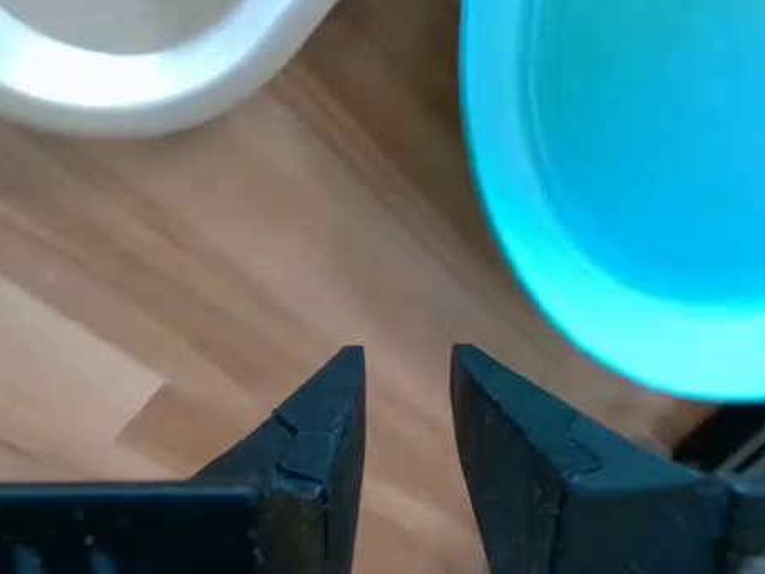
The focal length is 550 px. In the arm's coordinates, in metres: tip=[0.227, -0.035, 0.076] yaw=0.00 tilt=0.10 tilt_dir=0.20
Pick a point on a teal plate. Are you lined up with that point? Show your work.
Teal plate: at (677, 89)
Where the gripper would land: (363, 240)
Error right in the image: about 0.109 m
Error up in the image: about 0.052 m
Image right, in the arm's axes = (cos(yaw), sin(yaw)) = (cos(0.00), sin(0.00)) = (1.000, 0.000)
Image up, in the arm's axes = (-sin(yaw), cos(yaw)) = (0.000, 1.000)
Move = error right * image right + error up * image up = 0.109 * (1.000, 0.000) + 0.052 * (0.000, 1.000) = (0.109, 0.052) m
New position = tip + move = (0.227, -0.035) + (0.109, 0.052) = (0.336, 0.017) m
Distance to move = sqrt(0.109^2 + 0.052^2) = 0.121 m
Lined up (within 0.02 m)? 0.121 >= 0.02, so no
